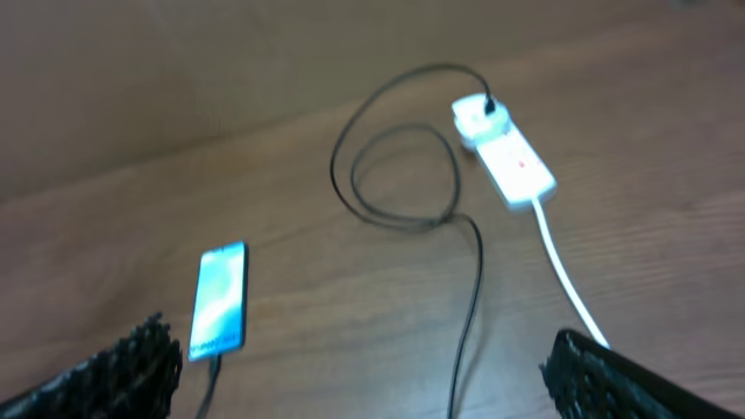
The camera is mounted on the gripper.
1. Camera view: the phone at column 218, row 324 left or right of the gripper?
left
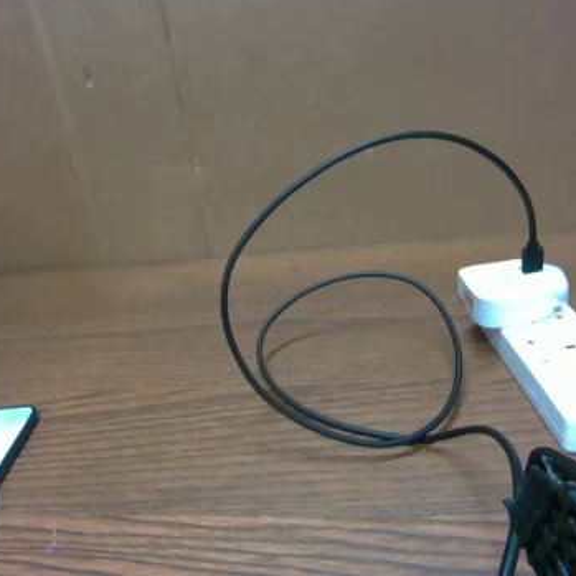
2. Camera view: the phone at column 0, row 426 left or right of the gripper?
left
